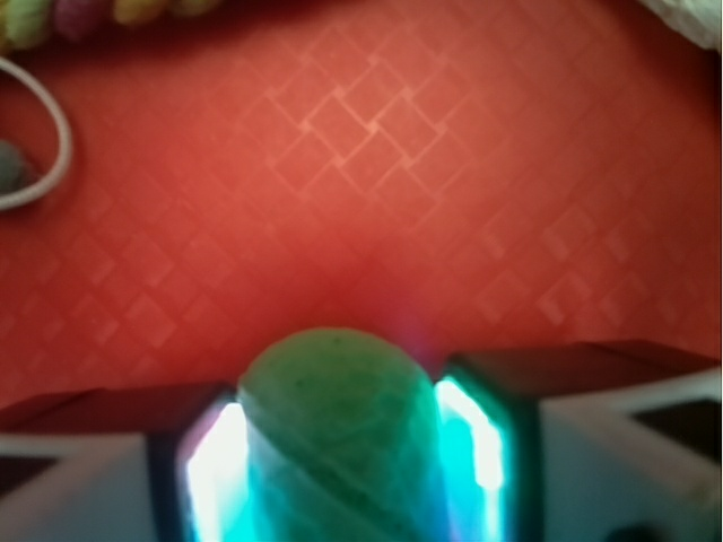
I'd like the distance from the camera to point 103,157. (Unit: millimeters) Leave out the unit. 69
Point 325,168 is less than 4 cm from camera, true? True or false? False.
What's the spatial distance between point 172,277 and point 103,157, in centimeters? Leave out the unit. 2.7
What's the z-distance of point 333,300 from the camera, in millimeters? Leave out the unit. 73
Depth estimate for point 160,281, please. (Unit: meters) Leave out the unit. 0.072
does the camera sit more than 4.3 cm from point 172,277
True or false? True.
